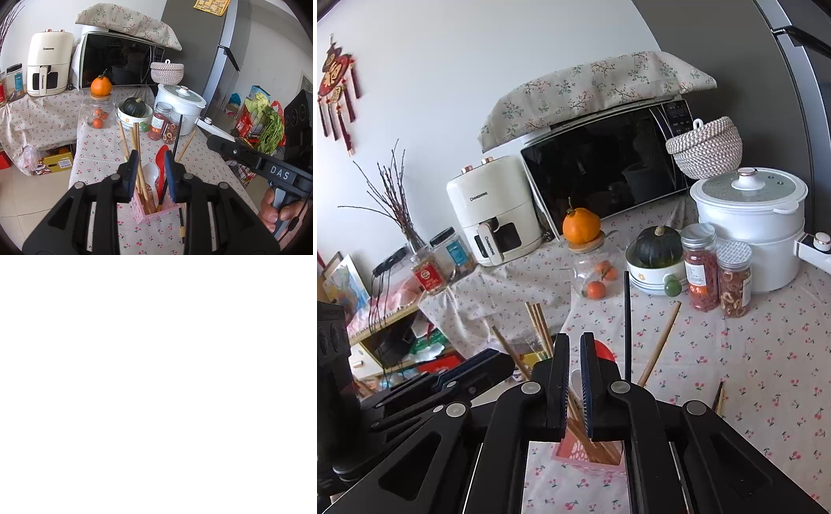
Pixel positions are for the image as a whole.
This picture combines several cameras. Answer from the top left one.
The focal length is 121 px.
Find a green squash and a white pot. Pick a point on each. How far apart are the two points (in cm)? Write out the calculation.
Green squash: pixel (135, 109), depth: about 46.6 cm
White pot: pixel (180, 106), depth: about 44.6 cm
Difference in the image plane: about 17.3 cm
Depth difference = 46.6 - 44.6 = 2.0 cm
Straight-line distance = sqrt(difference in the image plane^2 + depth difference^2) = sqrt(17.3^2 + 2.0^2) = 17.4 cm
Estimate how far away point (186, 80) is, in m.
0.740
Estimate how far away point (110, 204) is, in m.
0.054
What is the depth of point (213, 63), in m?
0.583
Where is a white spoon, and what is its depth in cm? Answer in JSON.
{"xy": [151, 173], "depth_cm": 20.8}
